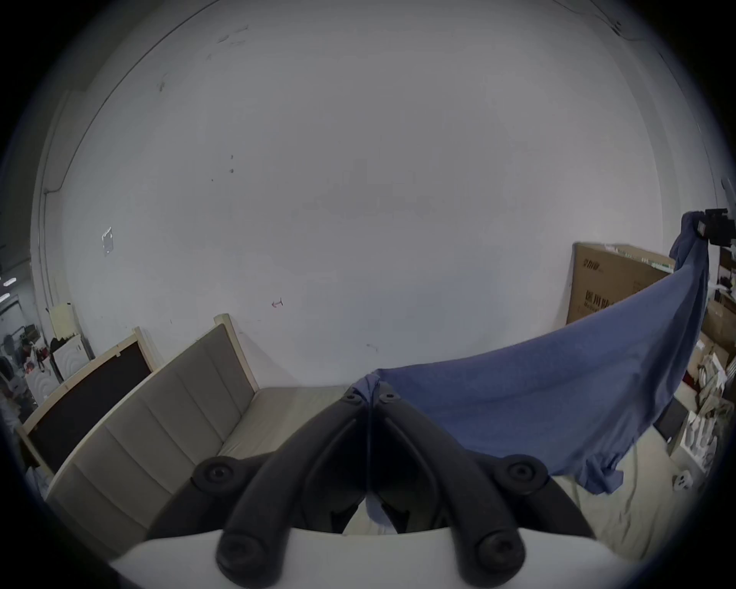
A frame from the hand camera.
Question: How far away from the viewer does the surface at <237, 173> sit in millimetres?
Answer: 634 millimetres.

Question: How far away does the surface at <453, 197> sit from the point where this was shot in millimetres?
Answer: 632 millimetres.

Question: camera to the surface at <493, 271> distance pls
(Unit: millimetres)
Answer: 699 millimetres.

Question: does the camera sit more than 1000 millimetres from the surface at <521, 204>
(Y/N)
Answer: N.

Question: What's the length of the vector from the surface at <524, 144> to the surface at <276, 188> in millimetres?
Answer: 916 millimetres.

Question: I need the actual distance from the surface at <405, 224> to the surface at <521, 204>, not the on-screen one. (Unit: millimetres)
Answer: 443 millimetres.

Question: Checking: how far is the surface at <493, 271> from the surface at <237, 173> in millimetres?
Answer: 1008 millimetres.

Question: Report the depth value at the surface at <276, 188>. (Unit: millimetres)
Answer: 652 millimetres.

